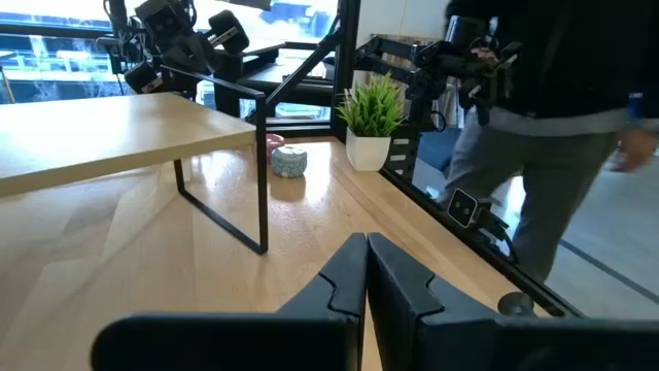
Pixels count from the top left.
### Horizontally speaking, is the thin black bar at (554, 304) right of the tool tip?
Yep

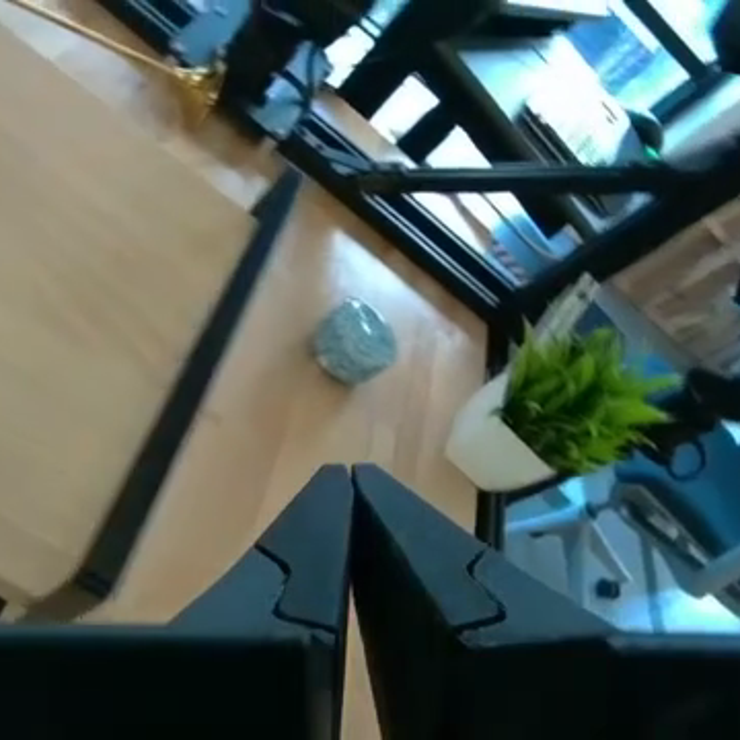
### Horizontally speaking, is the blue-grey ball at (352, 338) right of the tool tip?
Yep

